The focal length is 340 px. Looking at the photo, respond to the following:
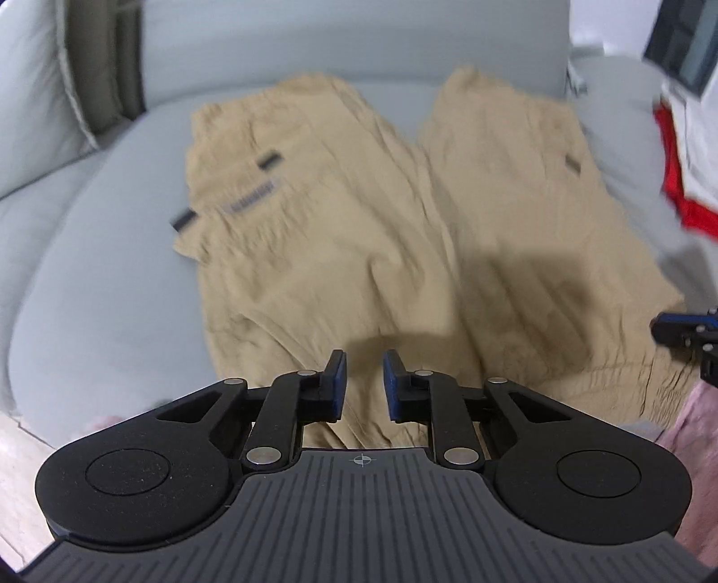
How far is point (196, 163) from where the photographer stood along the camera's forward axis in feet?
1.123

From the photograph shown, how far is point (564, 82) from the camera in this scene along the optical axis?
0.485 metres

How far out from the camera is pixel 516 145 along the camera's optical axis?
0.348 metres

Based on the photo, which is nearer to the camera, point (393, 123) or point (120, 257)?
point (120, 257)

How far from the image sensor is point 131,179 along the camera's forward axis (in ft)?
1.167

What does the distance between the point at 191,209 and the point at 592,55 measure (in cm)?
79.7

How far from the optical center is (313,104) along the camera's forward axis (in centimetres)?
39.3

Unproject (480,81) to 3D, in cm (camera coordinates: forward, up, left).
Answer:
(45.9, 32.6, -18.8)

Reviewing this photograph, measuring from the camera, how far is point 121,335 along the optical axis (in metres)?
0.228

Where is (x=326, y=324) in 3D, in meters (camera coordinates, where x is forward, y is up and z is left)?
(0.203, -0.028, 0.025)

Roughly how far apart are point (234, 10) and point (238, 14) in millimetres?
11

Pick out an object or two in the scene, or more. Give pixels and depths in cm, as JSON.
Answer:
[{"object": "grey sofa seat", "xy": [112, 269], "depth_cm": 26.8}]

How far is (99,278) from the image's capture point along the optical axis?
26.2 centimetres

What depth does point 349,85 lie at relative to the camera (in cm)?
42.7

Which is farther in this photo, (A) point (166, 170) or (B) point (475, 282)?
(A) point (166, 170)

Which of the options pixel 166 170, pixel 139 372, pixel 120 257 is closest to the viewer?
pixel 139 372

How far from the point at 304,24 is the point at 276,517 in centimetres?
64.6

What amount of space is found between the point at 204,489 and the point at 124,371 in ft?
0.772
